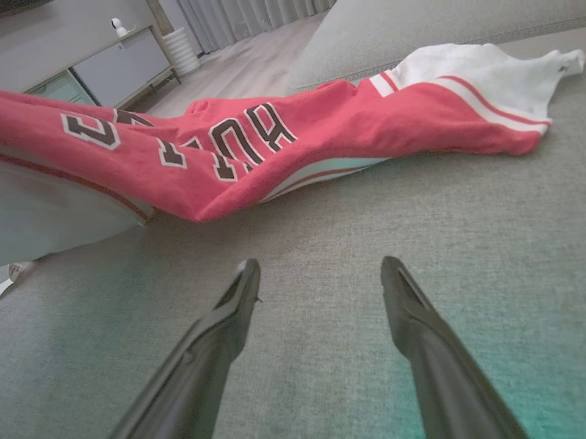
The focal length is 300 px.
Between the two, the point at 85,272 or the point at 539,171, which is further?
the point at 85,272

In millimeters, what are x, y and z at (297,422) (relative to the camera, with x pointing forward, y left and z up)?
(104, -2, -74)

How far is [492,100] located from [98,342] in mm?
263

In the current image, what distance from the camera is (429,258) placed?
0.127 m

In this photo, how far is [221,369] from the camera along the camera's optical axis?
0.073m

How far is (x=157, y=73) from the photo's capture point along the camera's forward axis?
2.733 m

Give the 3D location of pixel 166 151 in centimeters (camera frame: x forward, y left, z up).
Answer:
(17.6, 7.0, 3.7)

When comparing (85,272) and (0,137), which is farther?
(85,272)

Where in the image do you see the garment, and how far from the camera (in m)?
[266, 146], 0.227 m

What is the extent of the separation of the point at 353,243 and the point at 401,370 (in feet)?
0.208

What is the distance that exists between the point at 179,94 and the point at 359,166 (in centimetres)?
282.1

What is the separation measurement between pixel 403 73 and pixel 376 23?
38.3cm

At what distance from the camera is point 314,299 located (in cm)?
13.5

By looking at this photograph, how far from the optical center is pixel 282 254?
0.528 feet

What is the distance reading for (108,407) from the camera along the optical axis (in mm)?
142

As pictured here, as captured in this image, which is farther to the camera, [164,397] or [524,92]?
[524,92]

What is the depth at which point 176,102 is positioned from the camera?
8.004ft

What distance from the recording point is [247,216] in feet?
0.644
